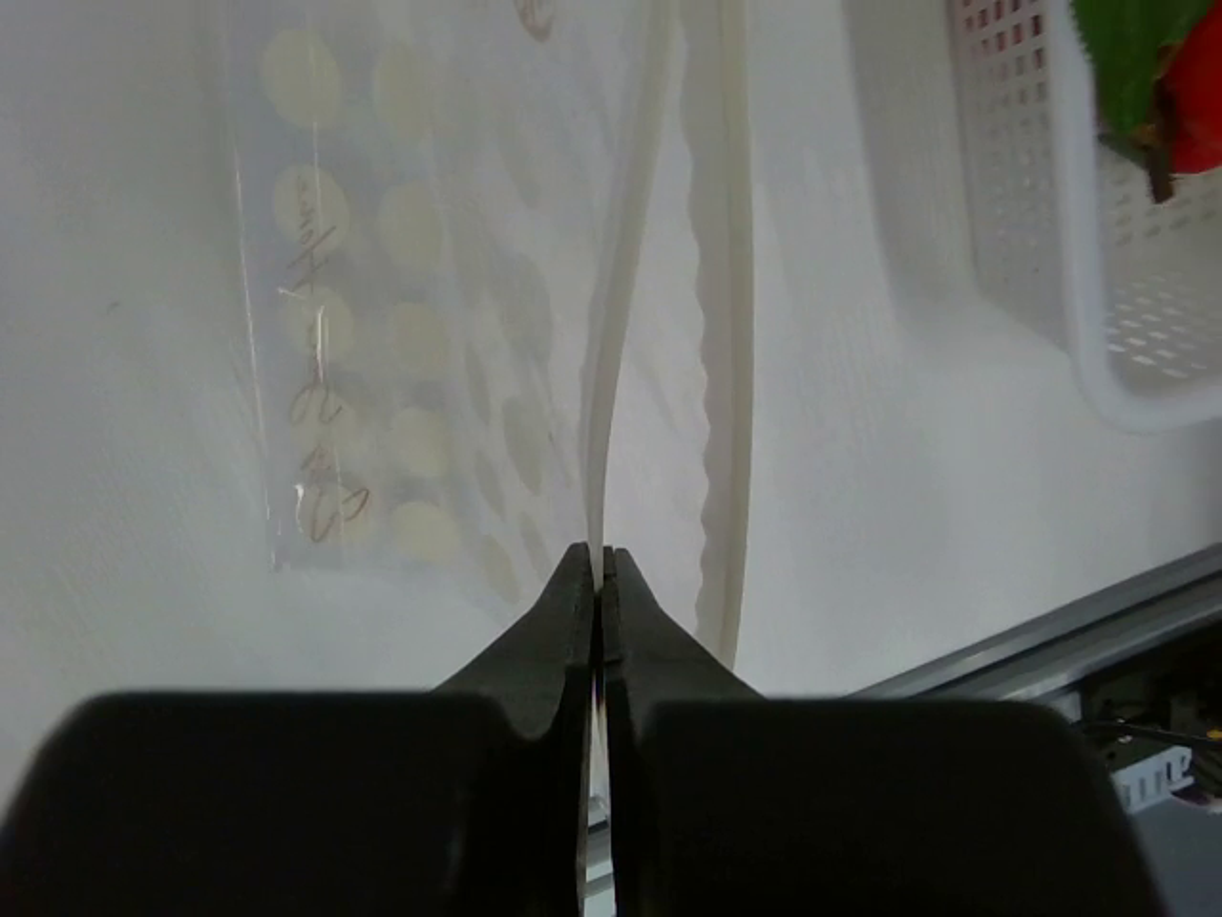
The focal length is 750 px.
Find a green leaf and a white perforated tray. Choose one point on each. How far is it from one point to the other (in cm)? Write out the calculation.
Green leaf: pixel (1121, 33), depth ≈ 22.6 cm
White perforated tray: pixel (1075, 281), depth ≈ 24.8 cm
Offset across the image ≈ 7.1 cm
Depth offset = 24.8 − 22.6 = 2.2 cm
Total distance = √(offset across the image² + depth offset²) = √(7.1² + 2.2²) = 7.4 cm
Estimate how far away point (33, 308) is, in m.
0.278
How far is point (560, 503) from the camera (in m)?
0.333
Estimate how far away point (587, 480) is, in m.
0.332
